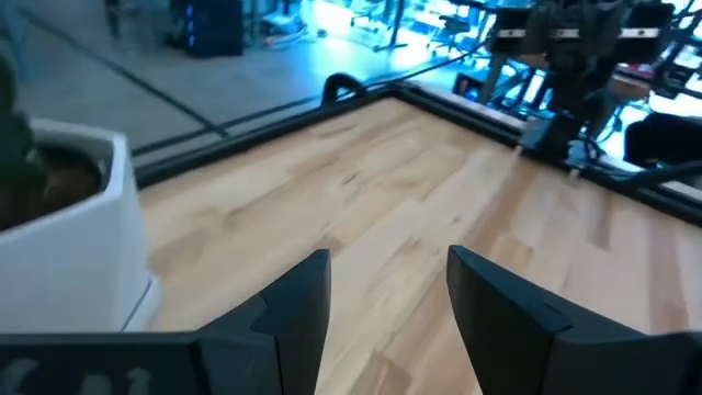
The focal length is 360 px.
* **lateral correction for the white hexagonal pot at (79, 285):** left
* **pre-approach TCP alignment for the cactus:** 190 millimetres to the left, 4 millimetres up
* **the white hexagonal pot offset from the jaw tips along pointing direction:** 81 millimetres
